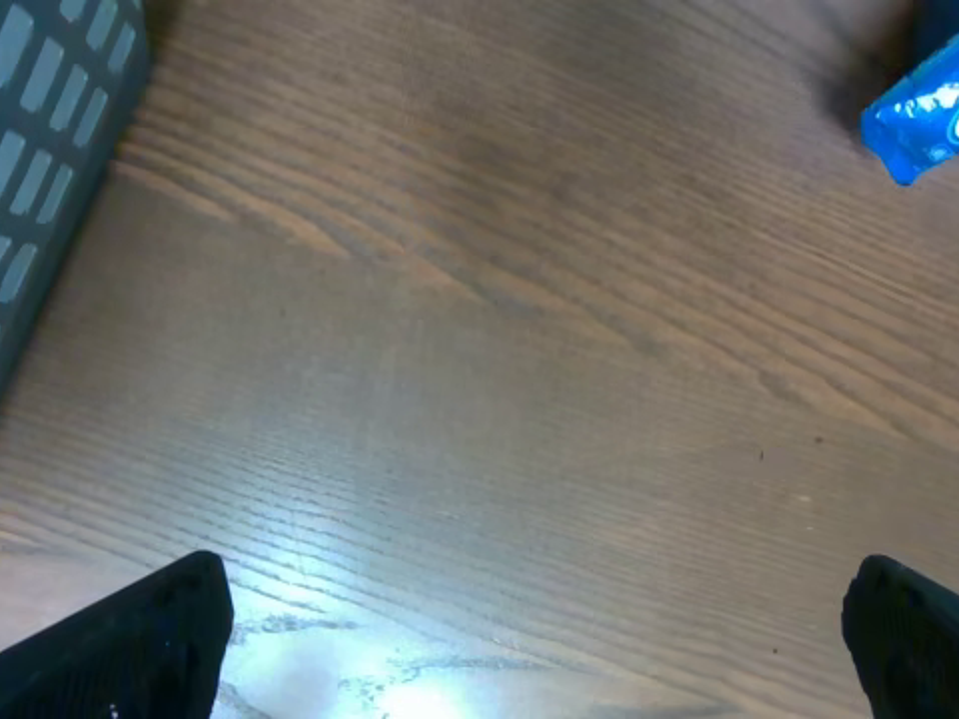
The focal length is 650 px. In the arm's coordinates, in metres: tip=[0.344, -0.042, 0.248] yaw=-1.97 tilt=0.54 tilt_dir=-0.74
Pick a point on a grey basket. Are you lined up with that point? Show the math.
Grey basket: at (16, 72)
Going straight down, the gripper lands at: (437, 445)
Error right in the image ~ -0.149 m
Error up in the image ~ 0.136 m
Image right, in the arm's axes = (cos(yaw), sin(yaw)) = (cos(-1.97), sin(-1.97)) = (-0.389, -0.921)
Image up, in the arm's axes = (-sin(yaw), cos(yaw)) = (0.921, -0.389)
Move = error right * image right + error up * image up = -0.149 * (-0.389, -0.921) + 0.136 * (0.921, -0.389) = (0.183, 0.084) m
Goal = tip + move = (0.344, -0.042) + (0.183, 0.084) = (0.527, 0.042) m
Distance to move = sqrt(0.183**2 + 0.084**2) = 0.201 m
Lined up (within 0.02 m)? 0.201 >= 0.02, so no
